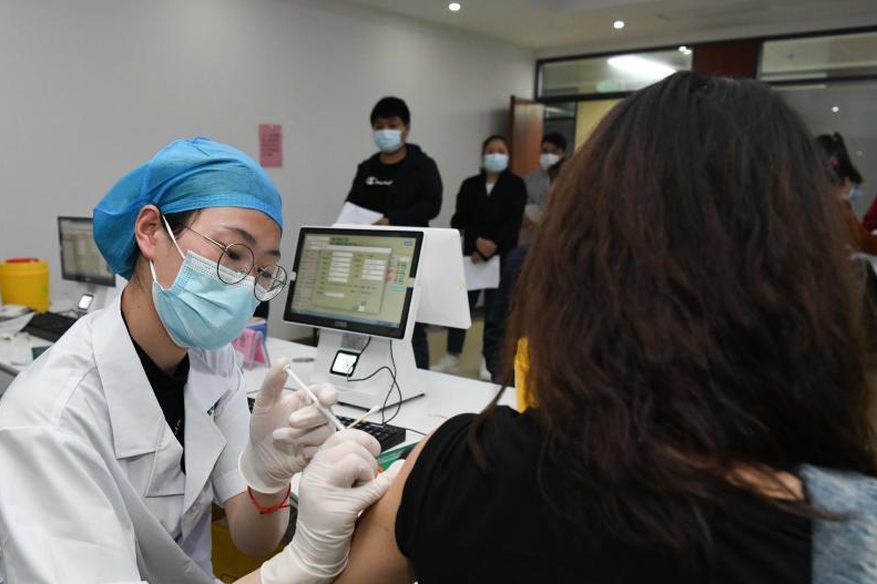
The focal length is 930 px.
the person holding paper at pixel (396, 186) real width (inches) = 14.3
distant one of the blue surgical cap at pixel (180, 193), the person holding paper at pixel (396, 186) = person holding paper
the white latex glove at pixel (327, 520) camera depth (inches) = 36.2
